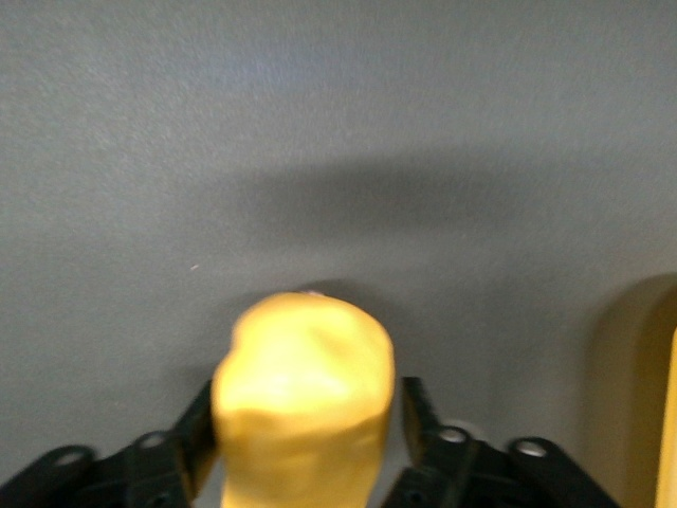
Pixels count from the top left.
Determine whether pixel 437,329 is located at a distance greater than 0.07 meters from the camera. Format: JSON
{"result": true}

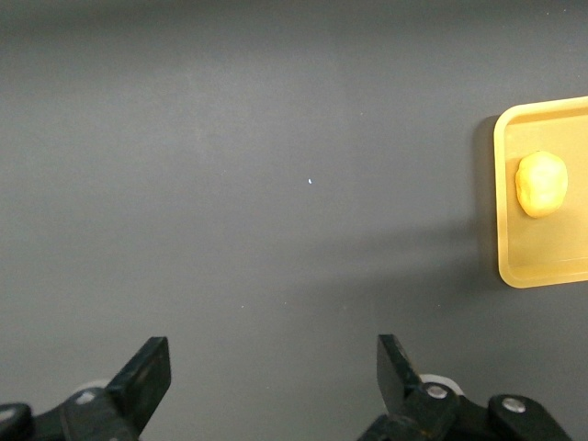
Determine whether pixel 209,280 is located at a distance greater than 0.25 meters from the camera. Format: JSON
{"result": true}

